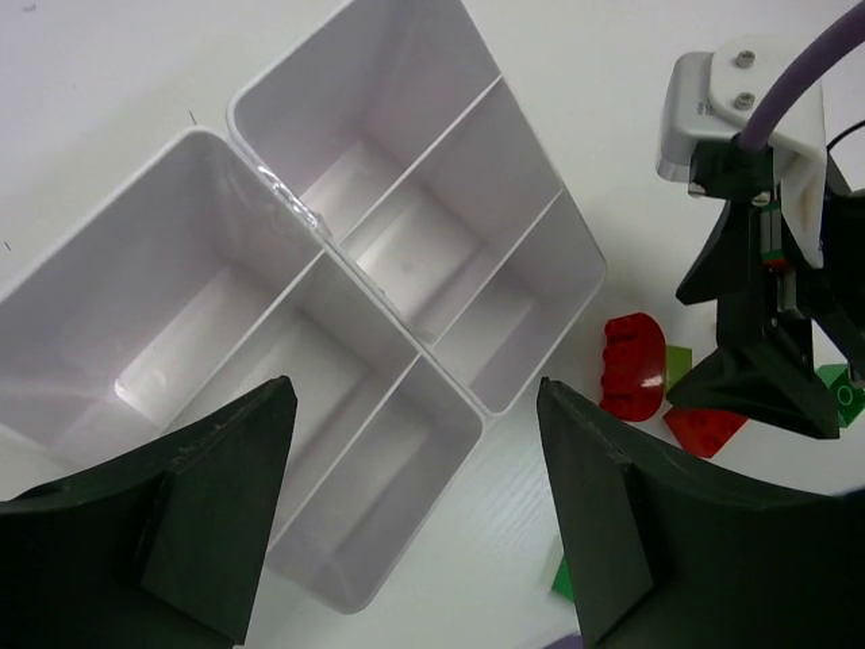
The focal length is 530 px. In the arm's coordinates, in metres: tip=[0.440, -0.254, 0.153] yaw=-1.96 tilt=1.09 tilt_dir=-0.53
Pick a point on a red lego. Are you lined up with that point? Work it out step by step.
Red lego: at (635, 352)
Where the gripper would land if lowered vertically: (355, 411)
Error right in the picture ≈ 0.156 m
Error up in the picture ≈ 0.031 m
Picture right, in the arm's axes = (cos(yaw), sin(yaw)) = (cos(-1.96), sin(-1.96)) = (-0.379, -0.925)
Picture up, in the arm's axes = (-sin(yaw), cos(yaw)) = (0.925, -0.379)
Move = error right × picture right + error up × picture up = 0.156 × (-0.379, -0.925) + 0.031 × (0.925, -0.379) = (-0.030, -0.156) m
Goal = tip + move = (0.440, -0.254) + (-0.030, -0.156) = (0.410, -0.410) m
Length of the move = √((-0.030)² + (-0.156)²) = 0.159 m
Lined up (within 0.02 m)? 0.159 ≥ 0.02, so no
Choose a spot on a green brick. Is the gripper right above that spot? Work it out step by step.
Green brick: at (835, 372)
Where the gripper would land if lowered vertically: (355, 411)
Error right in the picture ≈ 0.324 m
Error up in the picture ≈ 0.024 m
Picture right, in the arm's axes = (cos(yaw), sin(yaw)) = (cos(-1.96), sin(-1.96)) = (-0.379, -0.925)
Picture up, in the arm's axes = (-sin(yaw), cos(yaw)) = (0.925, -0.379)
Move = error right × picture right + error up × picture up = 0.324 × (-0.379, -0.925) + 0.024 × (0.925, -0.379) = (-0.101, -0.309) m
Goal = tip + move = (0.440, -0.254) + (-0.101, -0.309) = (0.339, -0.563) m
Length of the move = √((-0.101)² + (-0.309)²) = 0.325 m
Lined up (within 0.02 m)? 0.325 ≥ 0.02, so no
